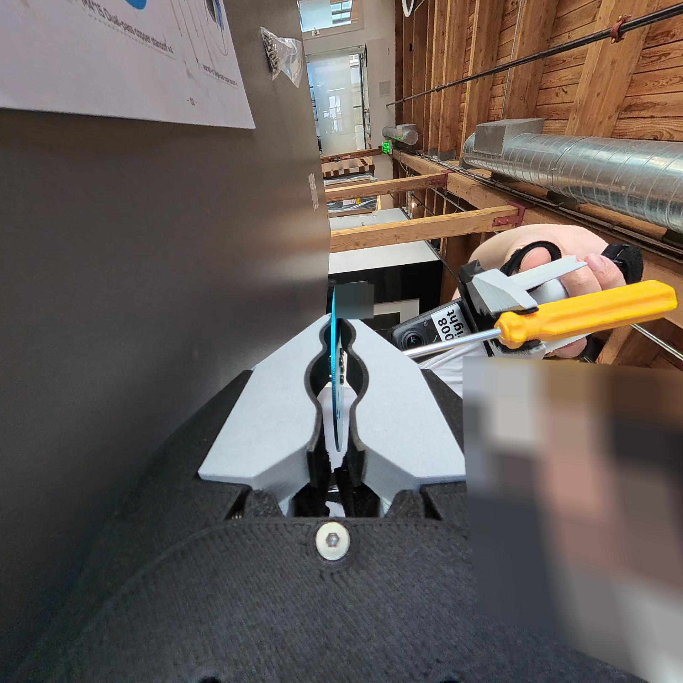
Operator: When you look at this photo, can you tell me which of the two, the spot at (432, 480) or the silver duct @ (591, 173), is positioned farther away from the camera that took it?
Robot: The silver duct @ (591, 173).
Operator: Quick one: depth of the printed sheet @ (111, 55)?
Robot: 3.2in.
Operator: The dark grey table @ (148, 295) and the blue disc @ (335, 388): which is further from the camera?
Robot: The blue disc.
